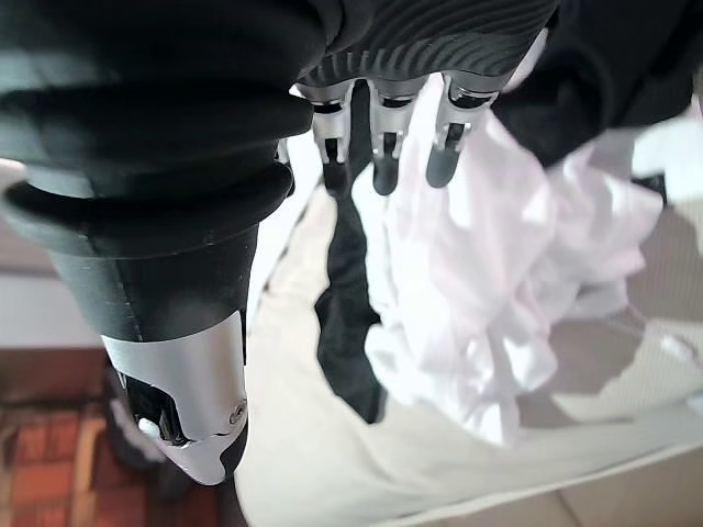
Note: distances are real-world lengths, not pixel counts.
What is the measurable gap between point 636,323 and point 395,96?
24.9 cm

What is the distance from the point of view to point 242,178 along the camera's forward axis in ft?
0.194

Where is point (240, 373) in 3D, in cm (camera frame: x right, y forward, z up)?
(-2.4, 8.5, -2.3)

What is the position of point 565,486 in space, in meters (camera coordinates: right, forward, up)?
(0.274, 0.414, -0.249)

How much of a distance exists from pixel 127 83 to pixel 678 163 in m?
0.296

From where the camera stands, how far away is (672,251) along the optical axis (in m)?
0.225

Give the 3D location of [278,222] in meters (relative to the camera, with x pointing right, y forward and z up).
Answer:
(-0.105, 0.620, 0.103)

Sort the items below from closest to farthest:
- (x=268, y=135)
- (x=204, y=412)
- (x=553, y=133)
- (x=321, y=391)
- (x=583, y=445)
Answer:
1. (x=268, y=135)
2. (x=204, y=412)
3. (x=553, y=133)
4. (x=583, y=445)
5. (x=321, y=391)

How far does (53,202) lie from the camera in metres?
0.049

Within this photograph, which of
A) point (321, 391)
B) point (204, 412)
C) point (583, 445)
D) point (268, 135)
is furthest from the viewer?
point (321, 391)

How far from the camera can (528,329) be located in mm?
227

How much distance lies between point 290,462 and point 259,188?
61.3 centimetres

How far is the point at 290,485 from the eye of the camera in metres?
0.591

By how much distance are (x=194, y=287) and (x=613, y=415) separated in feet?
1.149

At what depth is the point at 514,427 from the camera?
29.6cm

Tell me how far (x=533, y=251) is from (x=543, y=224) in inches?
0.70

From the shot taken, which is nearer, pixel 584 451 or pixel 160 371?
pixel 160 371

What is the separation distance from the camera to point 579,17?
171 mm

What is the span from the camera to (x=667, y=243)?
0.224 meters

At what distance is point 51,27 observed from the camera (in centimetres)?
3.7

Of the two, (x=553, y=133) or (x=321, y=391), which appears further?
(x=321, y=391)

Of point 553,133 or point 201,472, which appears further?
point 553,133

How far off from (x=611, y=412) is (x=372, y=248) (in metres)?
0.233
